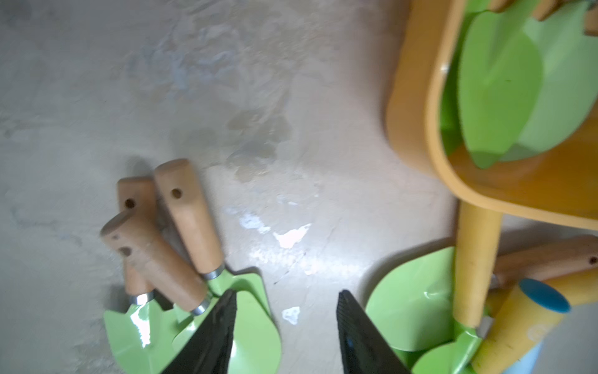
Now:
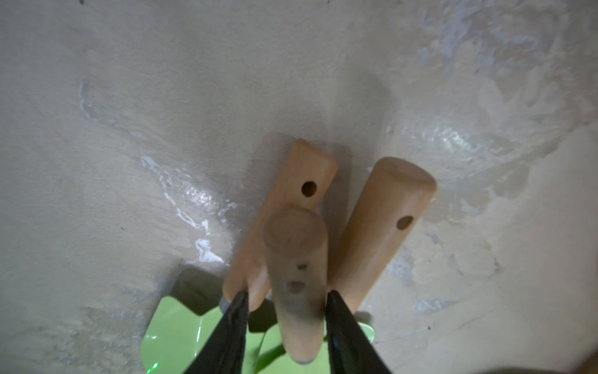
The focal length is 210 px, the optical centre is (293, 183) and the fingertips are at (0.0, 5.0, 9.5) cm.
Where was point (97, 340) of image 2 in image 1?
[92, 368]
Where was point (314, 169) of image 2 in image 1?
[129, 191]
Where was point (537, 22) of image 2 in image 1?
[220, 43]
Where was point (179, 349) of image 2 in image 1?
[136, 347]
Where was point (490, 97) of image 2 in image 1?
[225, 93]
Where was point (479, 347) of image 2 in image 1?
[357, 249]
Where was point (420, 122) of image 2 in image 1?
[196, 129]
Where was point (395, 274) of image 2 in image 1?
[250, 227]
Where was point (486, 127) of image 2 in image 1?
[237, 109]
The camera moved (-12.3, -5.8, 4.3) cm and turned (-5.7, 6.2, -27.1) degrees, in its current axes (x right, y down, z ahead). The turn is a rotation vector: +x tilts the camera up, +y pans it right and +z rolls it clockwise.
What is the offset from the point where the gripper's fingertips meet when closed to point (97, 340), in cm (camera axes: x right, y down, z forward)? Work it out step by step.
Match in image 1: (92, 368)
Lens distortion: small
With the camera's turn undone = (92, 368) rotated by (5.7, -6.2, 27.1) degrees = (-8, 235)
Parallax in x = -8 - 97 = -105 px
Pixels from centre = -8 - 293 = -301 px
Depth = (focal length × move right - pixels from centre × move ahead) / parallax = (210 × (-12.3) - (-301) × 4.3) / (-105) = (-2583 - (-1294.3)) / (-105) = -1288.7 / (-105) = 12.3 cm
Right of the camera ≈ -11.6 cm
Down from the camera ≈ 8.7 cm
From the fingertips = (right, down, depth) - fingertips = (-11.6, 8.7, 12.3) - (0.0, 5.0, 9.5) = (-11.6, 3.7, 2.8) cm
Is that point where the fingertips would close? no
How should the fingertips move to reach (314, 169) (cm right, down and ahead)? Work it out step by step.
Match in image 1: (129, 191)
Lens distortion: small
With the camera's turn undone = (129, 191) rotated by (5.7, -6.2, 27.1) degrees = (107, 80)
Parallax in x = 107 - 314 = -207 px
Pixels from centre = 107 - 293 = -186 px
Depth = (focal length × move right - pixels from centre × move ahead) / parallax = (210 × (-12.3) - (-186) × 4.3) / (-207) = (-2583 - (-799.8)) / (-207) = -1783.2 / (-207) = 8.6 cm
Right of the camera = (x - centre x) × depth / focal length = (314 - 293) × 8.6 / 210 = 0.9 cm
Down from the camera = (y - centre y) × depth / focal length = (169 - 183) × 8.6 / 210 = -0.6 cm
From the fingertips = (right, down, depth) - fingertips = (0.9, -0.6, 8.6) - (0.0, 5.0, 9.5) = (0.9, -5.6, -0.9) cm
Is that point where the fingertips would close? no
